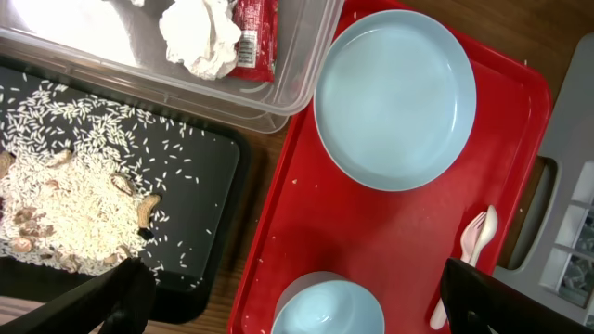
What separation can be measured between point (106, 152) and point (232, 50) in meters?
0.15

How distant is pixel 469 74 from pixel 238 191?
0.28 m

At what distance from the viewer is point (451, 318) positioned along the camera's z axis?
0.294 feet

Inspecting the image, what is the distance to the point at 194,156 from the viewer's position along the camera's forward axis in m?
0.29

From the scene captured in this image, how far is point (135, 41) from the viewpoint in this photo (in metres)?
0.27

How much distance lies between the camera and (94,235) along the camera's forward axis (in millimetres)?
282

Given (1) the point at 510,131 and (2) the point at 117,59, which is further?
(1) the point at 510,131

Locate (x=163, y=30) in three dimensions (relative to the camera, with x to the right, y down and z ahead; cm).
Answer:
(-11.8, -12.2, 26.5)

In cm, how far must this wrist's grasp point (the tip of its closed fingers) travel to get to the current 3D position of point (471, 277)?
5.0

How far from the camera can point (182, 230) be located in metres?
0.30

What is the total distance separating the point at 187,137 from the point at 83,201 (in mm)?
111

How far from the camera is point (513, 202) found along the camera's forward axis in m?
0.37

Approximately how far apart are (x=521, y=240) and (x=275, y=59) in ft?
1.27

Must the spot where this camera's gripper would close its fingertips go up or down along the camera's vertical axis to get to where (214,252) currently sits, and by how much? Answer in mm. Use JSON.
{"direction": "down", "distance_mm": 53}

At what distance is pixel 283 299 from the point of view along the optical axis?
12.54 inches

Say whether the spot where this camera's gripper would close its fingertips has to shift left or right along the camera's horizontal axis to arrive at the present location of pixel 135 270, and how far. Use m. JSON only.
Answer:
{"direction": "left", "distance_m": 0.046}

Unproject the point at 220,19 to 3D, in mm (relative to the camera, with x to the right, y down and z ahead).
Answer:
(-66, -127, 256)

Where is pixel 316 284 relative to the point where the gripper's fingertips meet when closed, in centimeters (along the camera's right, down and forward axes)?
(1.9, 8.2, 20.4)

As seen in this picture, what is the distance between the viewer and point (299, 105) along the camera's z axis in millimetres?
210

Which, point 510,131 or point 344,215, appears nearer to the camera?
point 344,215

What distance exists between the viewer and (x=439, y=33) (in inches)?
12.54

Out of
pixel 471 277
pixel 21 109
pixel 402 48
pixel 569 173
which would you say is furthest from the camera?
pixel 569 173

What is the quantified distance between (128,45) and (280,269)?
0.27 m

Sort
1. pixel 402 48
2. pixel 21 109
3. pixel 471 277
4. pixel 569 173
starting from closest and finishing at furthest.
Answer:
pixel 471 277
pixel 21 109
pixel 402 48
pixel 569 173

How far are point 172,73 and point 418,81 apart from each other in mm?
257

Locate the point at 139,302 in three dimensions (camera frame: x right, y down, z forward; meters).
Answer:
(-0.046, 0.040, 0.088)

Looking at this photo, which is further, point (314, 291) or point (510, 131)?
point (510, 131)
